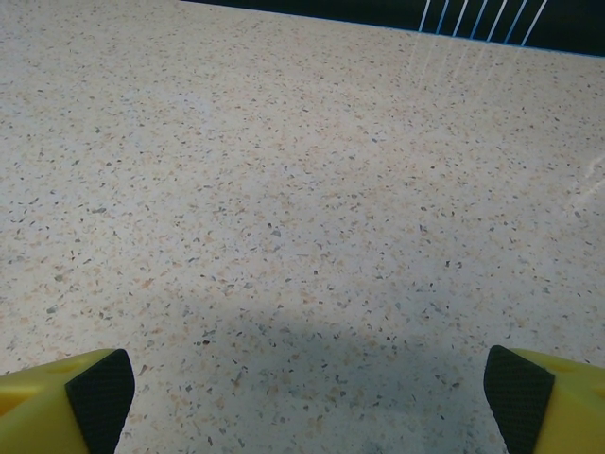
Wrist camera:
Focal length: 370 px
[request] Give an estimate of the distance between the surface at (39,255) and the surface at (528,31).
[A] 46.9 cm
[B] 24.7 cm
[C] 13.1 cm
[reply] A
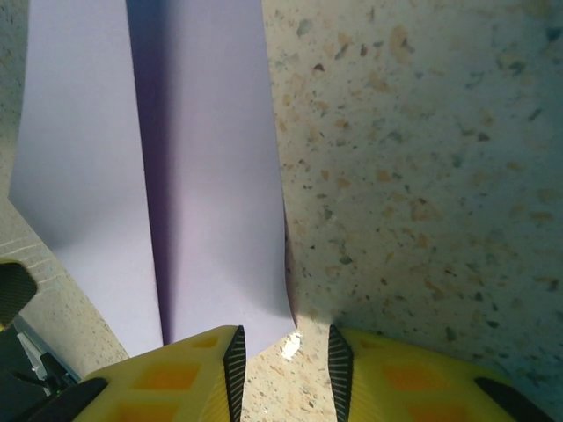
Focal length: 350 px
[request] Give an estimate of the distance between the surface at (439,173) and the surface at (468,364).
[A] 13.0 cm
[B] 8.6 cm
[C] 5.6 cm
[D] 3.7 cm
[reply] D
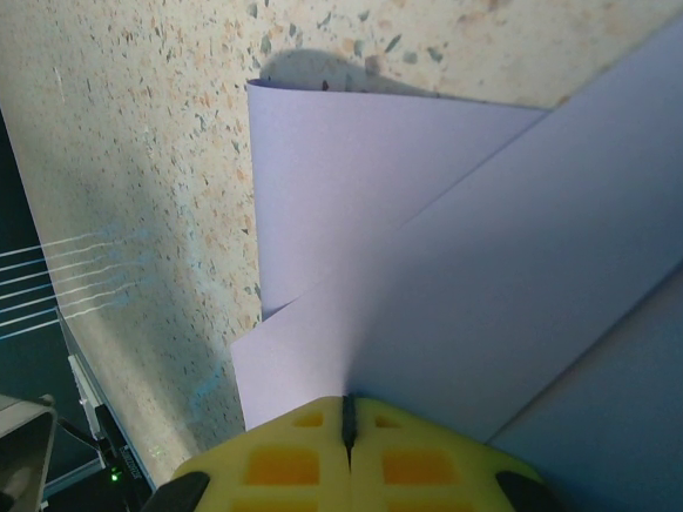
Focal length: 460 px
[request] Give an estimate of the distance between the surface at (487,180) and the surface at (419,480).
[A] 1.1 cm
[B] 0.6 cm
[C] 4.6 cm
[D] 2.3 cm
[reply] C
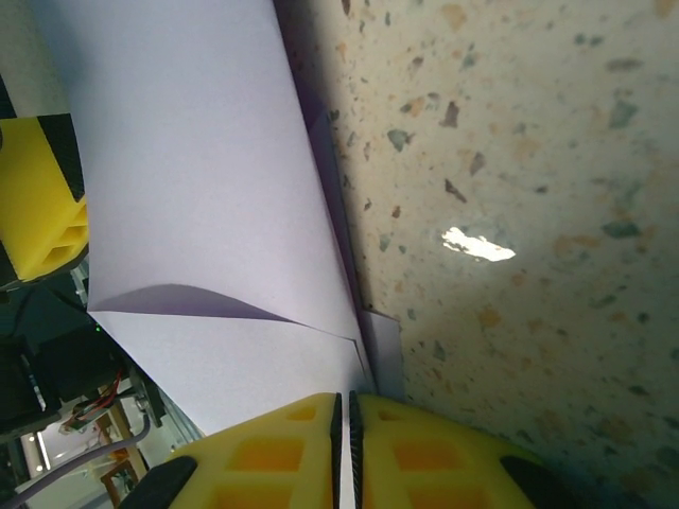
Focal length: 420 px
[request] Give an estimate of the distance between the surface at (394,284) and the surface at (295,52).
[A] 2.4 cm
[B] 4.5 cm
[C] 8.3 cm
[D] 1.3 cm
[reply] B
